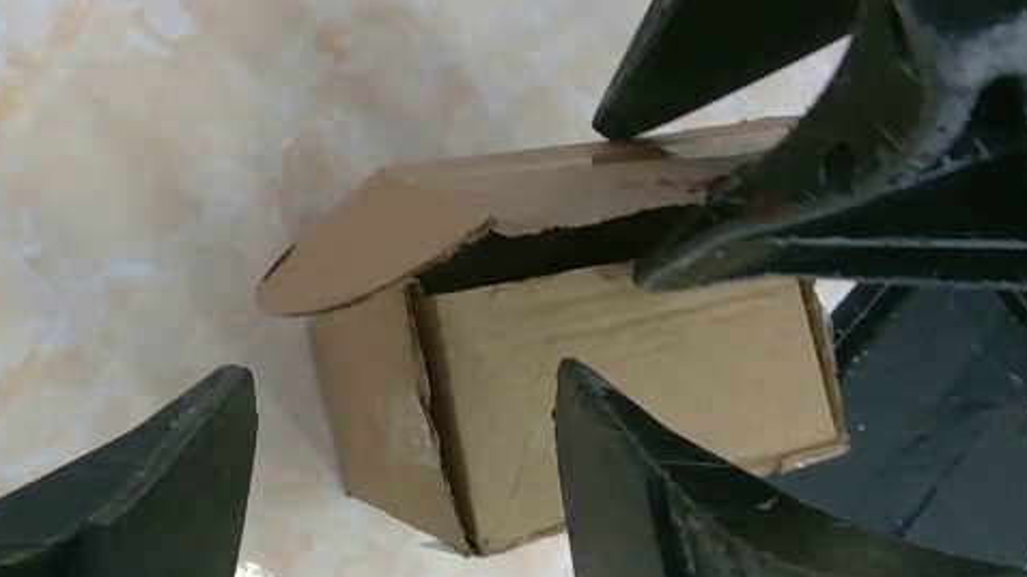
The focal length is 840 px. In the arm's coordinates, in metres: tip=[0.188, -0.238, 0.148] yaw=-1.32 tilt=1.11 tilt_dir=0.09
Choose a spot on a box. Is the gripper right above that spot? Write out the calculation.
Box: at (451, 362)
Spot straight below the gripper: (284, 421)
Error right in the picture ≈ 0.017 m
Error up in the picture ≈ 0.007 m
Picture right, in the arm's axes = (cos(yaw), sin(yaw)) = (cos(-1.32), sin(-1.32)) = (0.248, -0.969)
Picture up, in the arm's axes = (-sin(yaw), cos(yaw)) = (0.969, 0.248)
Move = error right * picture right + error up * picture up = 0.017 * (0.248, -0.969) + 0.007 * (0.969, 0.248) = (0.011, -0.015) m
Goal = tip + move = (0.188, -0.238) + (0.011, -0.015) = (0.199, -0.253) m
Length of the move = sqrt(0.011^2 + (-0.015)^2) = 0.019 m
Lined up (within 0.02 m)? 0.019 < 0.02, so yes
